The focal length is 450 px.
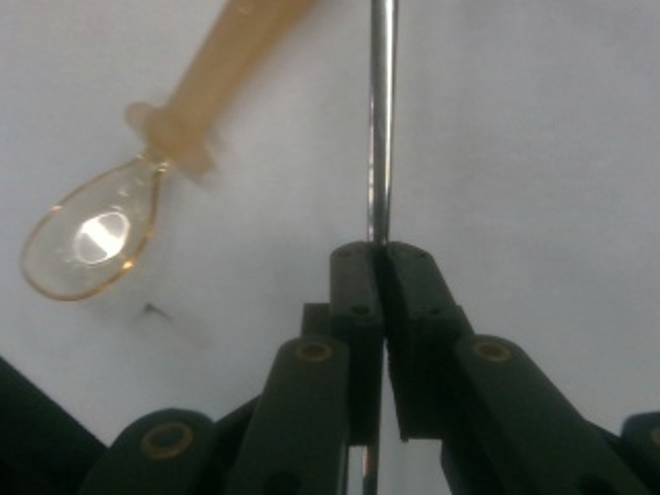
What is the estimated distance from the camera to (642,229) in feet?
0.42

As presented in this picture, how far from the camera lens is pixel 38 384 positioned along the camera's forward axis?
5.72 inches

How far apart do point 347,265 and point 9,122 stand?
119 mm

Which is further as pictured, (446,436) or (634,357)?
(634,357)

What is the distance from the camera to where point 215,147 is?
134 mm

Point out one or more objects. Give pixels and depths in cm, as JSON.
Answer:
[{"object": "translucent amber spoon", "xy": [97, 234], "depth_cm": 13.8}, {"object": "thin metal rod", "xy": [380, 114], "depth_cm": 8.7}]

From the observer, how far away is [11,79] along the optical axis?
0.14m

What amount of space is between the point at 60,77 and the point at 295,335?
0.10 metres

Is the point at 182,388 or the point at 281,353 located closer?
the point at 281,353

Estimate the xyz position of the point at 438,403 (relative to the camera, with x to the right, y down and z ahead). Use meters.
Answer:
(0.018, 0.026, 0.075)

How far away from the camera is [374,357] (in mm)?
75

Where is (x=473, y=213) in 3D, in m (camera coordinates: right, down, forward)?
(0.042, -0.010, 0.132)

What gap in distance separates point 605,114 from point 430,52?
0.176 ft

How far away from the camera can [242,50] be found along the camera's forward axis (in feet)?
0.39

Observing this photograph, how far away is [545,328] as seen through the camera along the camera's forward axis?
134 millimetres

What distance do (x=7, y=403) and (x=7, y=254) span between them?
48 mm

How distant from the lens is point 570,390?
0.444ft

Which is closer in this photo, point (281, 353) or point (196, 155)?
point (281, 353)
